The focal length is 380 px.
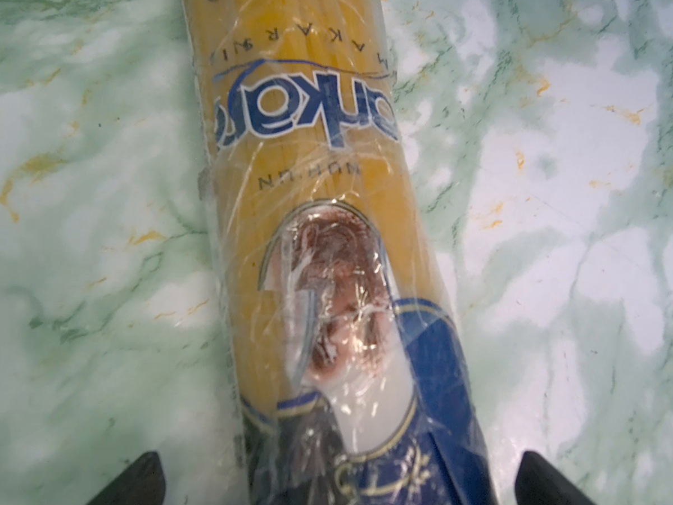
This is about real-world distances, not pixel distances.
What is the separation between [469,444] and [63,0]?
0.19m

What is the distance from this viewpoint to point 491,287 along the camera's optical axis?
0.13 meters

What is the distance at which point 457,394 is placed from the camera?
9.1 centimetres

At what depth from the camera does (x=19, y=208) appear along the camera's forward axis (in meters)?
0.12

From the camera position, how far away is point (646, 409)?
12.6 centimetres

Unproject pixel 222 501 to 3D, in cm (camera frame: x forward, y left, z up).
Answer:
(10.3, 3.1, -6.4)

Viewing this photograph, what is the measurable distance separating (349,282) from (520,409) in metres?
0.07

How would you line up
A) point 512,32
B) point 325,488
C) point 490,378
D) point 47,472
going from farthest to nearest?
point 512,32 > point 490,378 > point 47,472 > point 325,488

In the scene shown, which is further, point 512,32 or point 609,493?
point 512,32

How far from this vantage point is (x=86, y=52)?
0.14 metres

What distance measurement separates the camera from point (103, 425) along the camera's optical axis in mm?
105

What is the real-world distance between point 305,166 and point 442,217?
0.06m

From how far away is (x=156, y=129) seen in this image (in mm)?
133

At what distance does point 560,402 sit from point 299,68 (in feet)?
0.42

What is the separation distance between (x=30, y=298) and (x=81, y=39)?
0.09 m

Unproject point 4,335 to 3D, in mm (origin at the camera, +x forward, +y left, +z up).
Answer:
(108, 94, -22)

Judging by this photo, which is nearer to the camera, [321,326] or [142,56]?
[321,326]

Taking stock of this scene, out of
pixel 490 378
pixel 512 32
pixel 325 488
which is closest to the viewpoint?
pixel 325 488

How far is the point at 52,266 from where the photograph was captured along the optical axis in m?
0.12

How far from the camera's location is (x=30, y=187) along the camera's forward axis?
0.12m

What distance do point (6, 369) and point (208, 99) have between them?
0.09 meters

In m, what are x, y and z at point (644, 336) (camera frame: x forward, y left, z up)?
(0.134, -0.110, -0.028)

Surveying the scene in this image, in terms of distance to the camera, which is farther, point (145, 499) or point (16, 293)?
point (16, 293)
